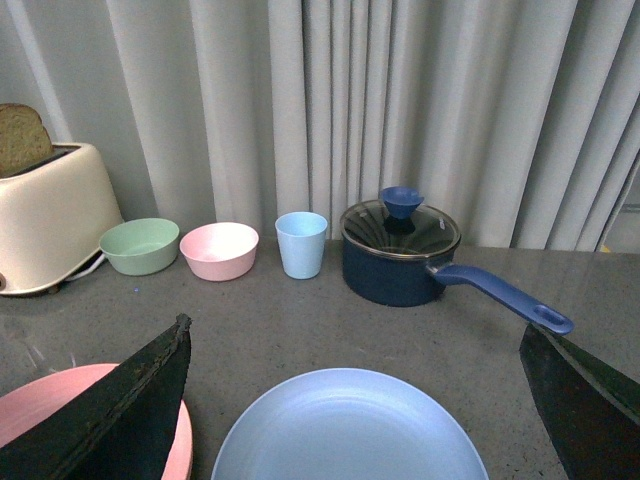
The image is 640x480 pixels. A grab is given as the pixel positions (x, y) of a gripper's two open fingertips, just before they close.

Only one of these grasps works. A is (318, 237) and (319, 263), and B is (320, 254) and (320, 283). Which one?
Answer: A

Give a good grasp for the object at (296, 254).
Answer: [[271, 249], [329, 252]]

